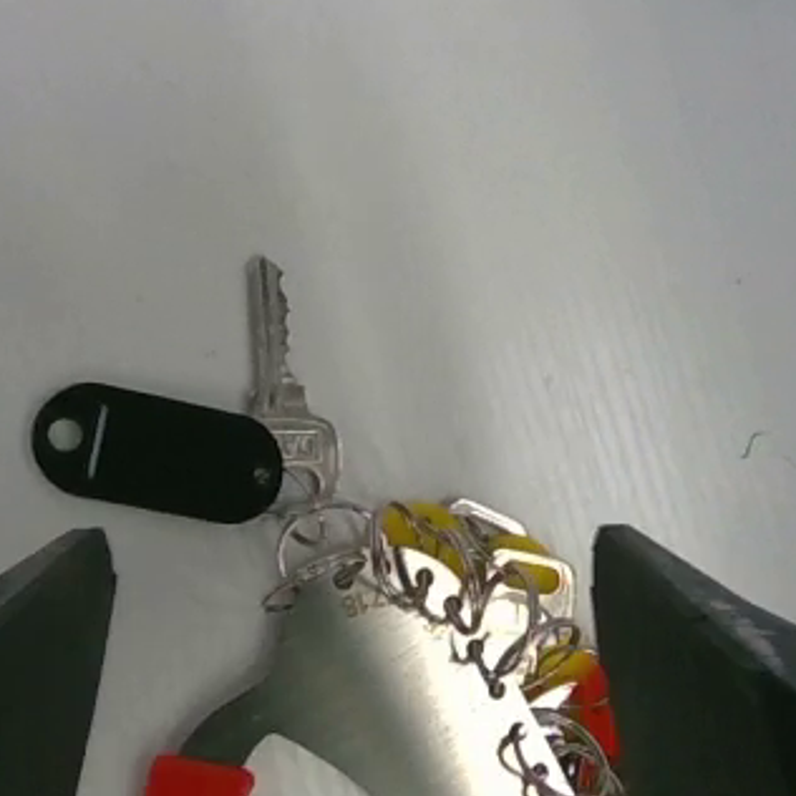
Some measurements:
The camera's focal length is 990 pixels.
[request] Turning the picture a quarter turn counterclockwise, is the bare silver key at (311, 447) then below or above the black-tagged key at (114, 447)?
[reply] above
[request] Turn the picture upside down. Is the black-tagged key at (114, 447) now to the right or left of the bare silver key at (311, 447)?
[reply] right
